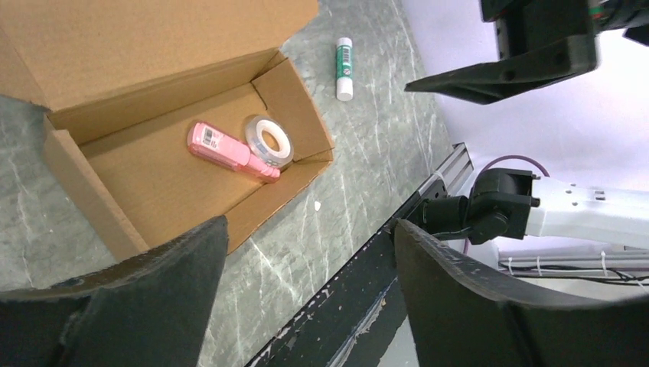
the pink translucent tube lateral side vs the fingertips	Left
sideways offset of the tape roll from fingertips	Left: 3.5 cm
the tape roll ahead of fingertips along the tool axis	12.1 cm
